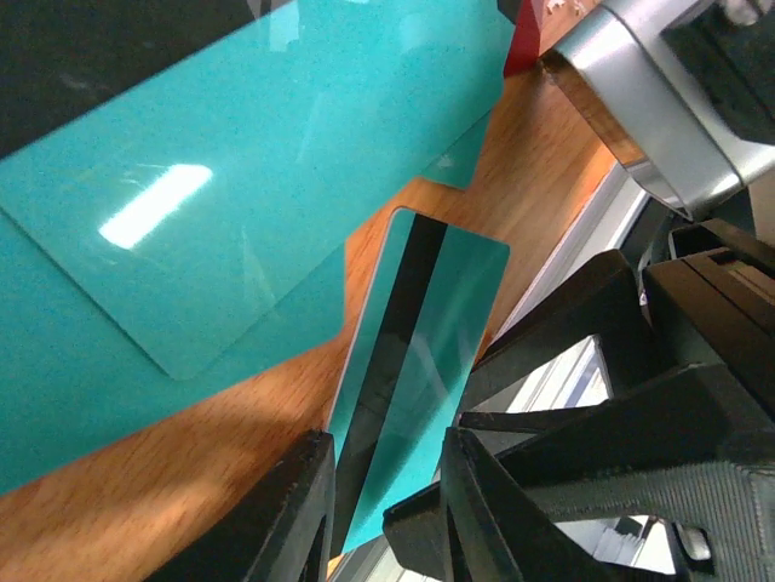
does the gripper need to shift left to line up with the big plain teal card at (268, 158) yep
How far forward, along the gripper's axis, is the striped teal card at (418, 352) from the tips of the jaws? 2.3 centimeters
which direction should the robot hand go, and how much, to face the striped teal card at (418, 352) straight on right 0.7 centimeters, then up 1.0 centimeters
